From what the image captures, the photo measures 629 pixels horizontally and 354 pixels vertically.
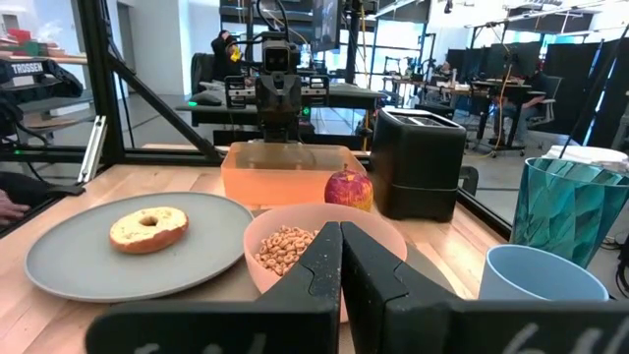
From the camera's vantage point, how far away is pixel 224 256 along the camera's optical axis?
1.289 feet

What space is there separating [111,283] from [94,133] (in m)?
0.455

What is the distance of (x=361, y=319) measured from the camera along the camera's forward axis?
78 mm

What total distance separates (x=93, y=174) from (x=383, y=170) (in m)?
0.570

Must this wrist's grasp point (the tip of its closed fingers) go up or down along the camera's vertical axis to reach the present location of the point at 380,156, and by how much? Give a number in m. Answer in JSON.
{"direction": "up", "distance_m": 0.061}

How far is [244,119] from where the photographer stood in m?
1.107

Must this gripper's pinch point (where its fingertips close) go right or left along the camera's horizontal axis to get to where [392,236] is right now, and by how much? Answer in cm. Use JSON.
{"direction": "right", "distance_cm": 8.2}

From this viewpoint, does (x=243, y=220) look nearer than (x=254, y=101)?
Yes

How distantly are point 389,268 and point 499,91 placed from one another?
476.3cm

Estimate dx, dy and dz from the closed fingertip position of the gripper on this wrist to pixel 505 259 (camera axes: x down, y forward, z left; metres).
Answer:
(0.054, 0.175, -0.165)

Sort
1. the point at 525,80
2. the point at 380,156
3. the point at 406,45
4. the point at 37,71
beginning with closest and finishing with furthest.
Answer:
the point at 380,156
the point at 37,71
the point at 525,80
the point at 406,45

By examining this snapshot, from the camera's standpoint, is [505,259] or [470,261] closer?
[505,259]

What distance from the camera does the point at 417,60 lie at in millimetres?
4901

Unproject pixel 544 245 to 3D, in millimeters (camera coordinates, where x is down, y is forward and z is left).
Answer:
(69, 324, -241)

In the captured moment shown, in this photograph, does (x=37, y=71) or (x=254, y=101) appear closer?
(x=254, y=101)

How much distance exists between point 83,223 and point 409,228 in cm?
48.5

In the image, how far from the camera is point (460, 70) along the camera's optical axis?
4.853 m

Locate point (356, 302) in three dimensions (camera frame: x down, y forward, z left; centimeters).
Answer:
(3.2, 8.2, -1.2)

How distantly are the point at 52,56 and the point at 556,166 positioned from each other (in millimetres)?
3328

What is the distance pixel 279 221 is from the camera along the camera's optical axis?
0.391m

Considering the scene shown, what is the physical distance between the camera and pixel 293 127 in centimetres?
72.2

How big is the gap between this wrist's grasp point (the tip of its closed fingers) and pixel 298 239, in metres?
0.279

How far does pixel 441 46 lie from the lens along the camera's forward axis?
4.959 meters

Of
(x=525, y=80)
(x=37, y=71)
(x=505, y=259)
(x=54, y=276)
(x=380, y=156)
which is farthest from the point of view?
(x=525, y=80)

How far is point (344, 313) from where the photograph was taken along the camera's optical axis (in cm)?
29.2

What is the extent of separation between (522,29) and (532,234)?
5555mm

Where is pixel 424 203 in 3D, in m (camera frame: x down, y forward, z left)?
(0.041, 0.538, -0.192)
